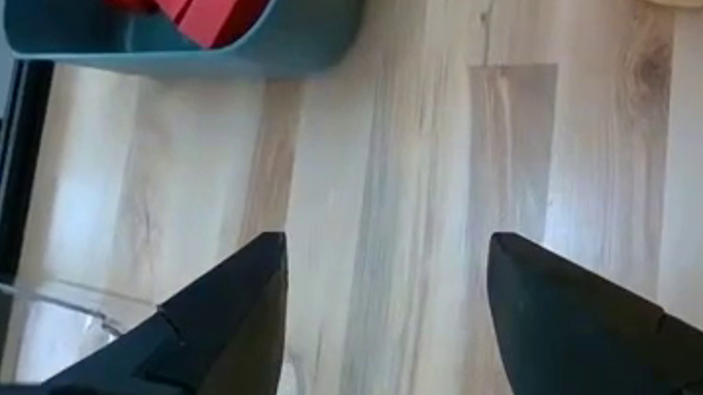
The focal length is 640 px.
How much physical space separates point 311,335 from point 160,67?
15.8cm

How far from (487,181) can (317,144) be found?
0.093 metres

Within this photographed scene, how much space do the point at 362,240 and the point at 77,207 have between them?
0.713ft

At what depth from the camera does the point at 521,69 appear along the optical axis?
0.279m

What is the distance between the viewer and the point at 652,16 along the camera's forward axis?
254 millimetres

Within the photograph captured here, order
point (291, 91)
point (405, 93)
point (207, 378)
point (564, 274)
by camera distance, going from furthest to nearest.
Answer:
point (291, 91), point (405, 93), point (564, 274), point (207, 378)

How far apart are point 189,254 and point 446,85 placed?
17.5 centimetres

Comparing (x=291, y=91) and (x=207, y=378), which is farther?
(x=291, y=91)

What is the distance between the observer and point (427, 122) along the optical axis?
0.299 meters

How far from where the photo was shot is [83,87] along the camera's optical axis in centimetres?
43.2

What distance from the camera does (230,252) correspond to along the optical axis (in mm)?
349

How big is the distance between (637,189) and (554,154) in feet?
0.114

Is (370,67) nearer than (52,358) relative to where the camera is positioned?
Yes

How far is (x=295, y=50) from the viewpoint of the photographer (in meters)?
0.287

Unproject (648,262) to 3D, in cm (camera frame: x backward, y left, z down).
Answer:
(-24.6, -11.3, 2.4)

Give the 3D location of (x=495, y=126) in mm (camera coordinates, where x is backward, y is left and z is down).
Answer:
(-282, -64, -32)

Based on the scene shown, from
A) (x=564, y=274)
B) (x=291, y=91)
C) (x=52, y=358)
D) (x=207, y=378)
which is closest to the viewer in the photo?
(x=207, y=378)

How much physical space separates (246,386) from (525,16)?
24.3 centimetres

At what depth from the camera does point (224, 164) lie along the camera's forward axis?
0.358m

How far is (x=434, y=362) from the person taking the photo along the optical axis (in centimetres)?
28.4

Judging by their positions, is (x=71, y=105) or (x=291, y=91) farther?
(x=71, y=105)

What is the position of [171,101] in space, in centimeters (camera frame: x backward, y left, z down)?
(-38.6, 11.1, -6.0)

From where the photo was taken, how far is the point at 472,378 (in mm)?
275
